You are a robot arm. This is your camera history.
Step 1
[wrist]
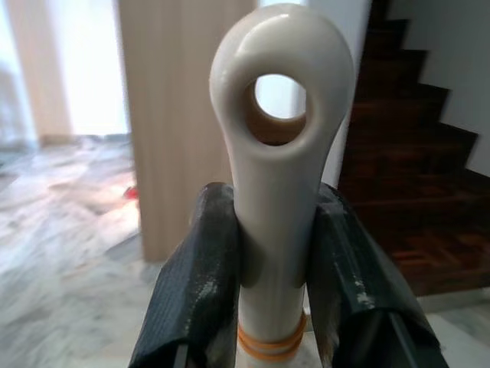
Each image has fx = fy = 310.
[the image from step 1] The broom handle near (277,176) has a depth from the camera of 0.065 m.
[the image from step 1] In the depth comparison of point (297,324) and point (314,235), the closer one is point (314,235).
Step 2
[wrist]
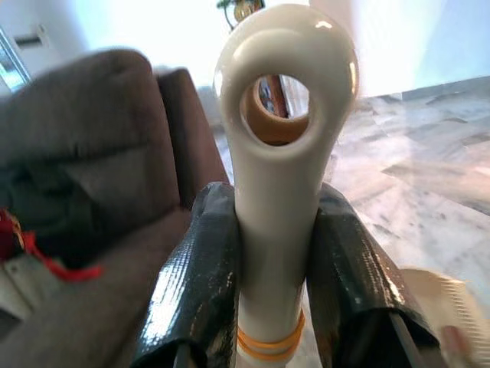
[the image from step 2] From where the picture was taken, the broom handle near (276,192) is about 0.066 m away.
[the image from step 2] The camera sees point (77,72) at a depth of 0.763 m.
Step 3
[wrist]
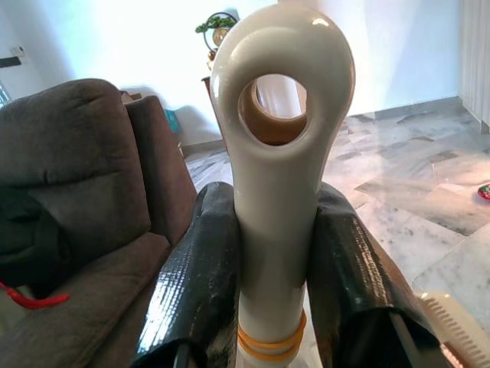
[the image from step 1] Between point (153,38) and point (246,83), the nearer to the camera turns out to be point (246,83).
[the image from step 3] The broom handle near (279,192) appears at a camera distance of 0.067 m.
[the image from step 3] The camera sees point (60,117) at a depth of 0.775 m.
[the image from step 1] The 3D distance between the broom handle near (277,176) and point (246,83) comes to 0.020 m.
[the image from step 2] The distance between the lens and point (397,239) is 1.295 m.
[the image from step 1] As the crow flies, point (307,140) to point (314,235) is 0.028 m.
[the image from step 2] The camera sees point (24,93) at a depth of 0.812 m.
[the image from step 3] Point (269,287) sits 0.083 m from the camera.
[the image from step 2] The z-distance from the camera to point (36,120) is 0.814 m.
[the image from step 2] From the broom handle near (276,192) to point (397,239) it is 1.396 m.
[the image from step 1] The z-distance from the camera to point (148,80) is 1.068 m.
